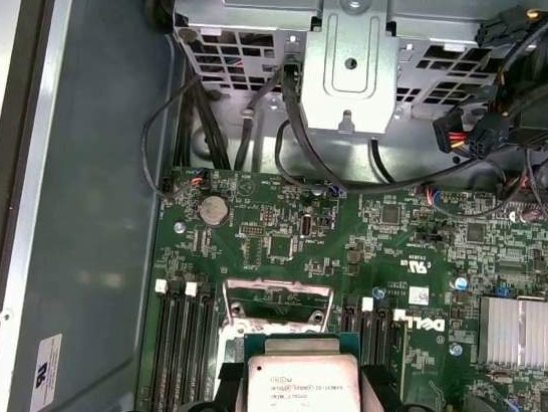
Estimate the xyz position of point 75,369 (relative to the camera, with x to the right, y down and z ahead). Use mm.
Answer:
(-96, 79, 189)

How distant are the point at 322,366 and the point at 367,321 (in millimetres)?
125

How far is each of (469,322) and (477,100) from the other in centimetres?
14.9

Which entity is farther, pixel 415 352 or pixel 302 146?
pixel 415 352

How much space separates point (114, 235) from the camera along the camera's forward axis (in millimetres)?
221

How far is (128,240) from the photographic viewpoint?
9.48 inches

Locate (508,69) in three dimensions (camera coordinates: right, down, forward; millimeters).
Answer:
(122, -71, 208)

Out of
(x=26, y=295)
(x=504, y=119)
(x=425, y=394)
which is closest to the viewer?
(x=26, y=295)

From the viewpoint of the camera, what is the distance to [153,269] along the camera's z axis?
27.8 cm

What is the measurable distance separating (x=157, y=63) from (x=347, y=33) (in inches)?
5.00

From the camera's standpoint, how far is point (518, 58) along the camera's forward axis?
0.692ft

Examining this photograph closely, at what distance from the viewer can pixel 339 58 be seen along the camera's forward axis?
20.5 centimetres

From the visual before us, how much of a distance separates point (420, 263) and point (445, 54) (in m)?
0.133

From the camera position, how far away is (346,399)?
145 mm

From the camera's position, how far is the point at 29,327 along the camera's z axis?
151 millimetres

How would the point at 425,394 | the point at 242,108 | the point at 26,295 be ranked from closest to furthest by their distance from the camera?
the point at 26,295, the point at 425,394, the point at 242,108

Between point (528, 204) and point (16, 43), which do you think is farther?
point (528, 204)

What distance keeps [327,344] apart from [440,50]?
16.6 cm

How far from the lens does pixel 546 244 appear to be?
0.887 ft

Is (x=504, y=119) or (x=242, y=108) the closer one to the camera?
(x=504, y=119)

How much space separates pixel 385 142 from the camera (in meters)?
0.296

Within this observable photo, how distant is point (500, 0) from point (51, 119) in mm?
221

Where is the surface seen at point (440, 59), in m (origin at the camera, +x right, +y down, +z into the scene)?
(0.094, -0.083, 0.226)
